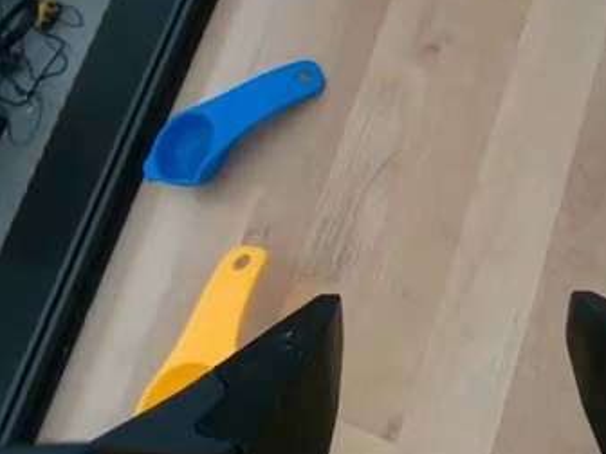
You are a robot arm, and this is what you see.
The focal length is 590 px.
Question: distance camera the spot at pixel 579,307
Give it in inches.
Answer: 3.7 inches

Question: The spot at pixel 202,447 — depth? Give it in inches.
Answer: 2.2 inches

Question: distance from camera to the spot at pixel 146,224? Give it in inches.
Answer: 17.5 inches

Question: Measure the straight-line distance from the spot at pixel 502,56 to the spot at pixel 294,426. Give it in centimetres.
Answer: 29.4 centimetres

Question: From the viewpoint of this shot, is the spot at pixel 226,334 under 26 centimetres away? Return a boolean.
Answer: false

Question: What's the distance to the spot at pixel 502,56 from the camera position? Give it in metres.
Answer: 0.317 metres

